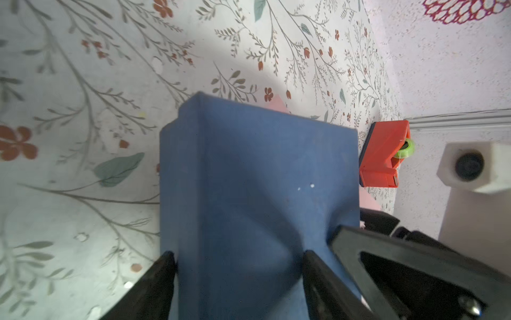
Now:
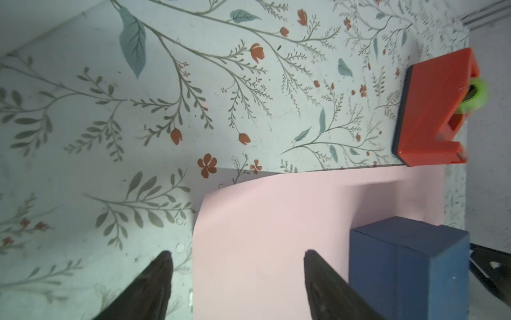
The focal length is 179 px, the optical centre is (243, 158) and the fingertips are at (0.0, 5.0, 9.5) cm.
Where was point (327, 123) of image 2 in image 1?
[327, 121]
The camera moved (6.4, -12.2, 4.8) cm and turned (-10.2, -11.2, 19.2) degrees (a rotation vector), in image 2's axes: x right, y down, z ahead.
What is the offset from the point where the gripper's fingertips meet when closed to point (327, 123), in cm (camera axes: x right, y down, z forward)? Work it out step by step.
In image 1: (327, 121)
Lens distortion: small
Without the rotation = (327, 121) rotated by (10.2, 11.2, -19.2) degrees = (355, 42)
Disparity in y = 42 - 123 = -81 px
Pixels from centre = 42 - 158 = -116 px
Depth = (focal length × move down - pixels from centre × move ahead) / disparity = (179 × (-12.2) - (-116) × 4.8) / (-81) = (-2183.8 - (-556.8)) / (-81) = -1627 / (-81) = 20.1 cm
Right of the camera ≈ 9.4 cm
Down from the camera ≈ -3.6 cm
From the fingertips = (right, down, depth) - fingertips = (9.4, -3.6, 20.1) - (0.0, 5.0, 9.5) = (9.4, -8.6, 10.6) cm
Is that point where the fingertips would close? no
